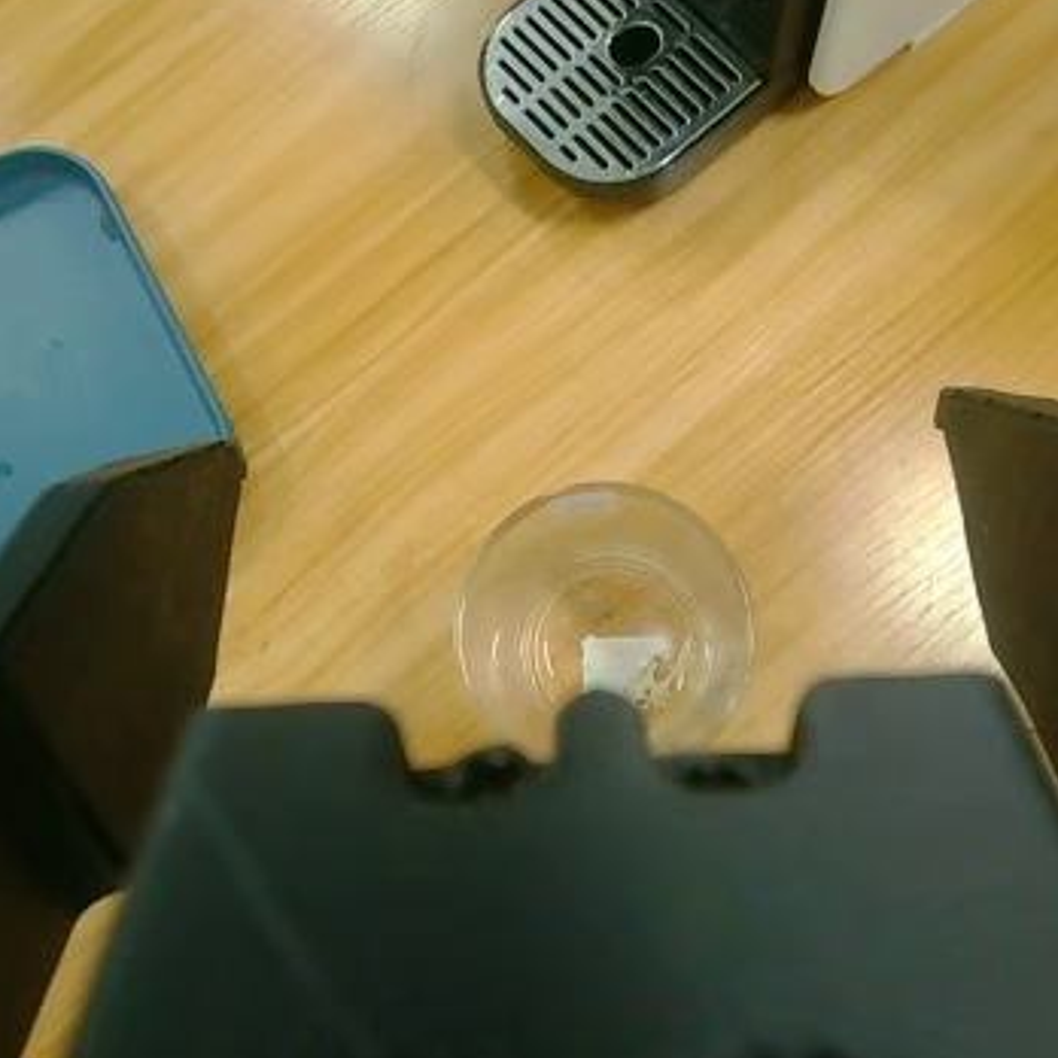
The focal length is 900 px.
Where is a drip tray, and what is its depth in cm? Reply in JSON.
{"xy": [606, 74], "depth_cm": 31.0}
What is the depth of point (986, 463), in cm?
11.0
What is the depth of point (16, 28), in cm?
36.2
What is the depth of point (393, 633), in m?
0.30
